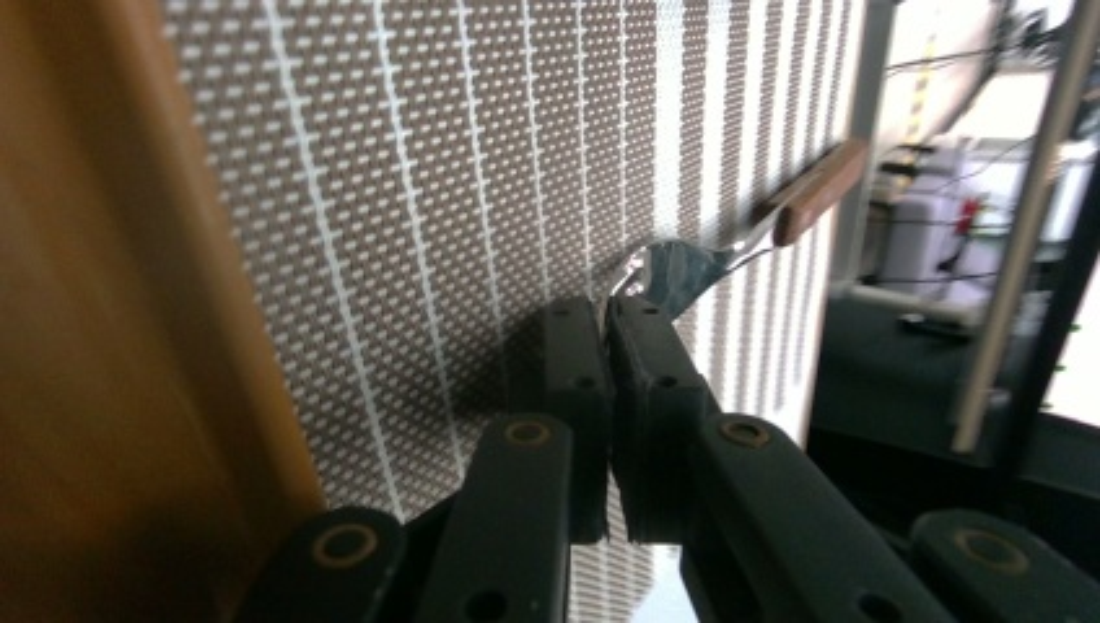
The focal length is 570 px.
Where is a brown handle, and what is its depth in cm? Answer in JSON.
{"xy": [810, 195], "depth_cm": 17.1}
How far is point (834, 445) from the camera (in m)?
1.44
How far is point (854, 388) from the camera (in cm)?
149.8
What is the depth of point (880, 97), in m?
1.34
